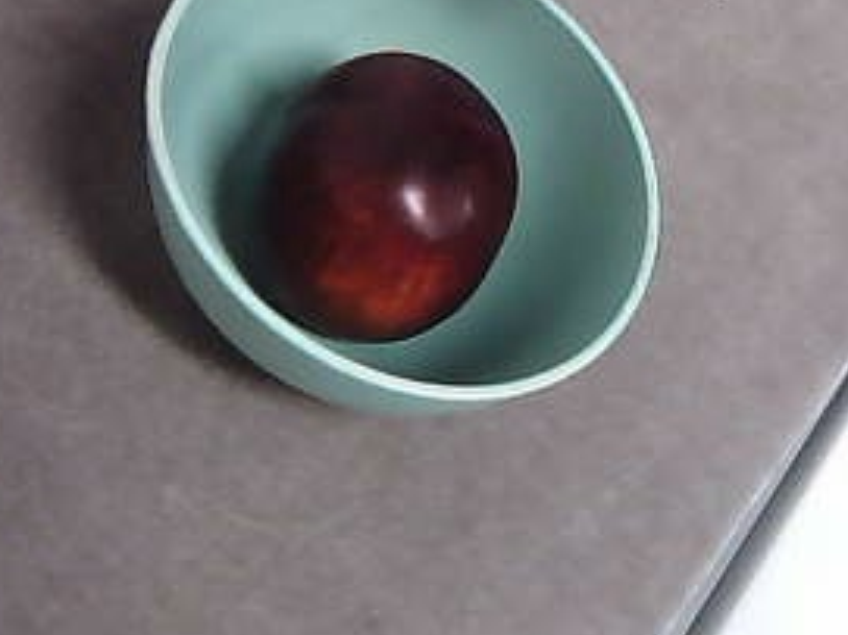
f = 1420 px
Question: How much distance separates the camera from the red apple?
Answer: 12.1 in

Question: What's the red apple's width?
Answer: 2.2 in

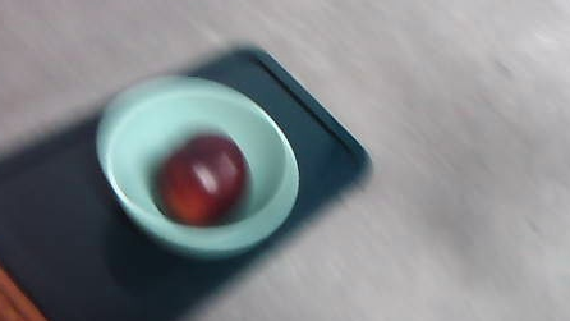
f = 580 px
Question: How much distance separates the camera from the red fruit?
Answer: 14.7 in

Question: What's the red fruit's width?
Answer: 2.5 in

